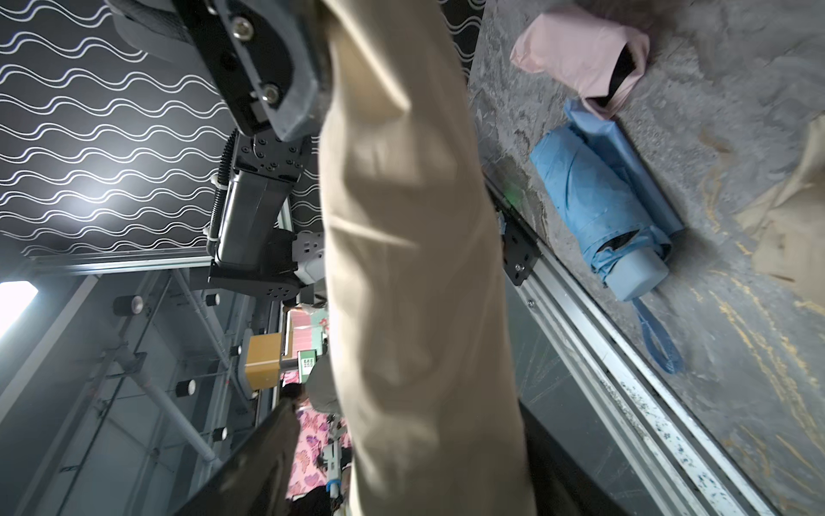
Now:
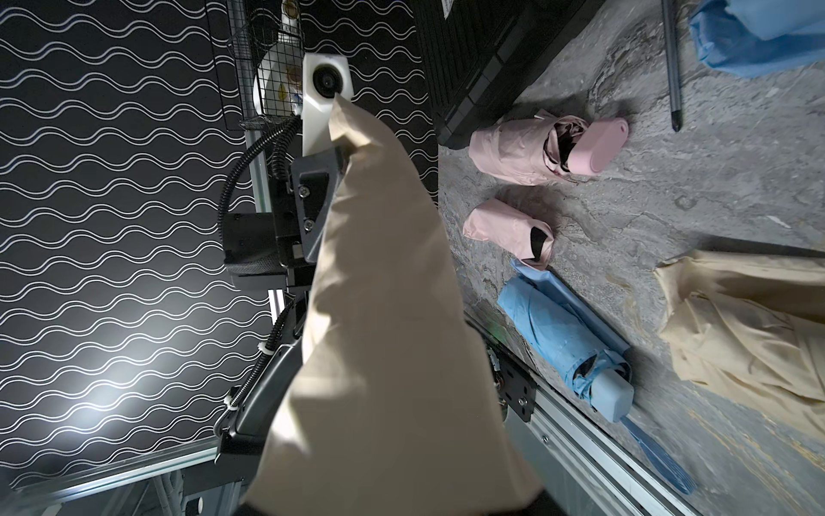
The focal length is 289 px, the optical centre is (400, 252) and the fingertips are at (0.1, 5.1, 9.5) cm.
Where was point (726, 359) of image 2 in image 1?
out of view
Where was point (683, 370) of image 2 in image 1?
[767, 261]
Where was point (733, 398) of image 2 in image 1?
[803, 301]
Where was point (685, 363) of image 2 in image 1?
[777, 253]
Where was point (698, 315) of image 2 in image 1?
out of view
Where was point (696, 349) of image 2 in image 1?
[818, 235]
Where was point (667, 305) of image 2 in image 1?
[788, 178]
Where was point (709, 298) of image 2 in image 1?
out of view
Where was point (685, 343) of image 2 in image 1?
[805, 226]
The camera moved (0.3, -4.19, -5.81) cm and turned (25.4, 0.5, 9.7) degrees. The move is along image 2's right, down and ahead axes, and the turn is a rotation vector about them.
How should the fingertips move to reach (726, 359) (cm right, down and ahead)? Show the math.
In image 1: out of view, so can't triangulate
Depth ≈ 18.6 cm
Right of the camera ≈ 21.1 cm
Down from the camera ≈ 6.4 cm
Offset = (right, down, depth) − fingertips = (21.1, 6.4, 18.6) − (0.1, 5.1, 9.5) = (21.0, 1.3, 9.1) cm
Would closing now pinch that exact spot? no
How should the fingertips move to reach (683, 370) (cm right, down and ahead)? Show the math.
In image 1: (767, 261)
Lens distortion: small
Without the rotation = (767, 261) rotated by (-25.4, -0.5, -9.7) degrees = (792, 328)
Parallax in x = 792 − 683 = 109 px
Pixels from centre = 792 − 400 = 392 px
Depth = (focal length × move right − pixels from centre × move ahead) / parallax = (289 × 0.3 − 392 × (-5.81)) / 109 = (86.7 − (-2277.52)) / 109 = 2364.22 / 109 = 21.7 cm
Right of the camera ≈ 21.4 cm
Down from the camera ≈ 8.3 cm
Offset = (right, down, depth) − fingertips = (21.4, 8.3, 21.7) − (0.1, 5.1, 9.5) = (21.3, 3.2, 12.2) cm
Would closing now pinch that exact spot? no
